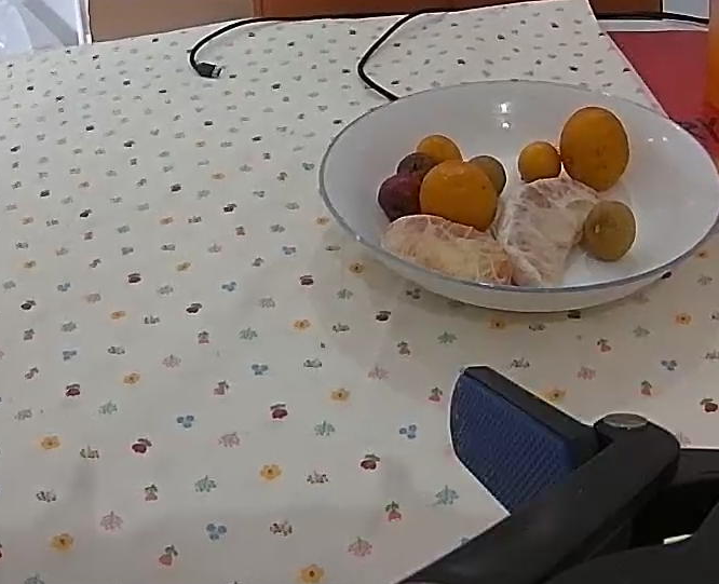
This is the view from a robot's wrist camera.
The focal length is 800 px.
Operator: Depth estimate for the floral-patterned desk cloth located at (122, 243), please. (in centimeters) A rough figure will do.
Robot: Roughly 43 centimeters from the viewpoint.
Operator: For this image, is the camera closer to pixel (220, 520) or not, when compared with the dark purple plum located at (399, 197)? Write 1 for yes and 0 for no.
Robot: 1
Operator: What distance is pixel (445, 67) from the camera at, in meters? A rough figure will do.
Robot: Depth: 0.59 meters.
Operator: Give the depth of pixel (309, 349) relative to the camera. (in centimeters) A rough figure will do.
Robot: 36 centimeters.
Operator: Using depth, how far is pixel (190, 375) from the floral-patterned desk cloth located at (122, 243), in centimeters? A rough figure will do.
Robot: About 12 centimeters apart.
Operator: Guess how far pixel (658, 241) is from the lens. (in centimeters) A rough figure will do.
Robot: I'd say 38 centimeters.
